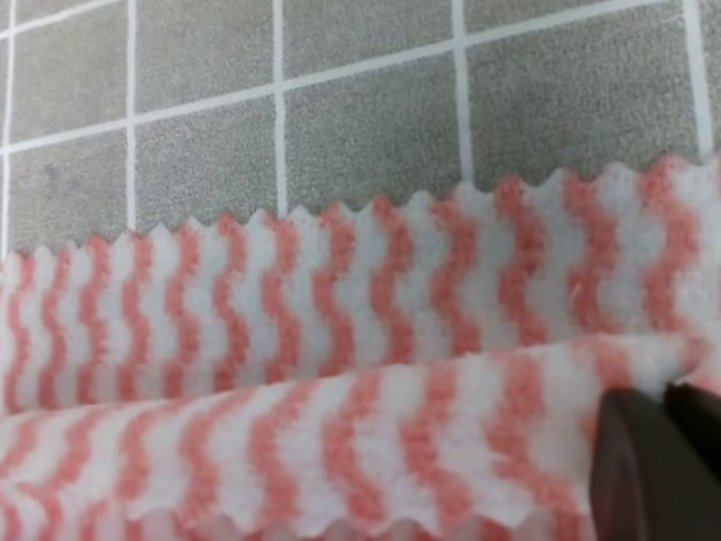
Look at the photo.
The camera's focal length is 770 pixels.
Which one's further back, the spot at (x=75, y=357) or the towel at (x=340, y=339)?

The spot at (x=75, y=357).

Quick one: depth of the spot at (x=187, y=64) (millimetres)? Say it as you would aloud.

Two hundred twelve millimetres.

Quick one: depth of the spot at (x=311, y=57) (millimetres)? Say it as you would aloud.

One hundred ninety-five millimetres.

In the actual world, the spot at (x=311, y=57) is how far from the towel at (x=340, y=339) (millimetres)? Say it as you would aloud.

Seventy-two millimetres.

